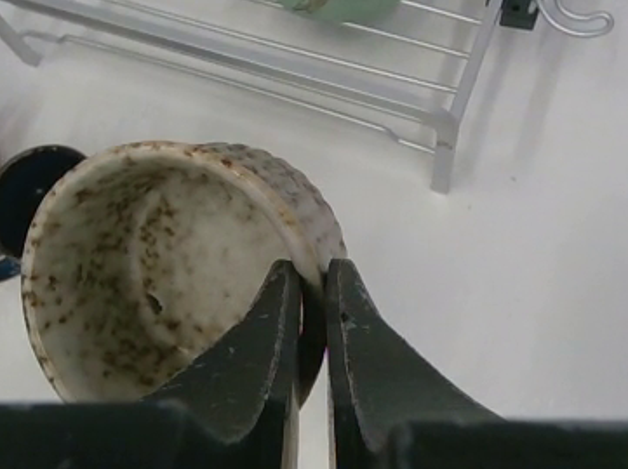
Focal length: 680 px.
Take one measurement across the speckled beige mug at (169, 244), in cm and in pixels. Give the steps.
Actual span ~ 7.1 cm
Endpoints: (28, 329), (295, 169)
Span in the image = sqrt((295 - 28)**2 + (329 - 169)**2) = 311 px
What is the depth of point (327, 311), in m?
0.110
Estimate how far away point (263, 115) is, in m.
0.439
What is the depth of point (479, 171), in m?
0.412
